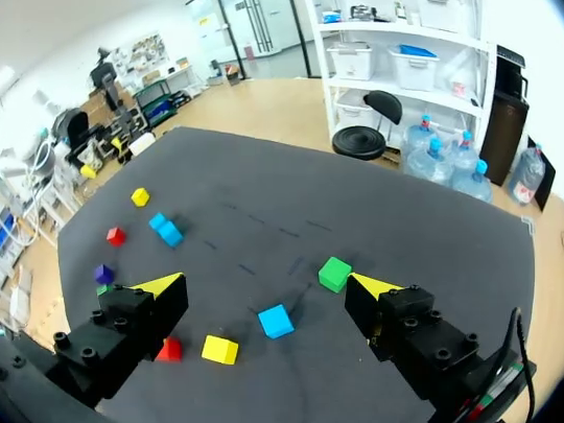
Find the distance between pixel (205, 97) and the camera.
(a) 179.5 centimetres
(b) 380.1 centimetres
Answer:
b
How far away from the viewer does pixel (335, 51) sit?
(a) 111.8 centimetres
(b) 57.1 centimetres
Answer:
a
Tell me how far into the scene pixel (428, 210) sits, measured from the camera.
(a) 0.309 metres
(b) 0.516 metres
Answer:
a
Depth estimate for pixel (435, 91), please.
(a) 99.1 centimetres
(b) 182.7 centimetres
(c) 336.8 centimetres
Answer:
a
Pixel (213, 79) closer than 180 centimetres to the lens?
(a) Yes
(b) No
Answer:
b
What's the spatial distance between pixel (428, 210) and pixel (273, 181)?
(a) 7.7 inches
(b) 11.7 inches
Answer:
b
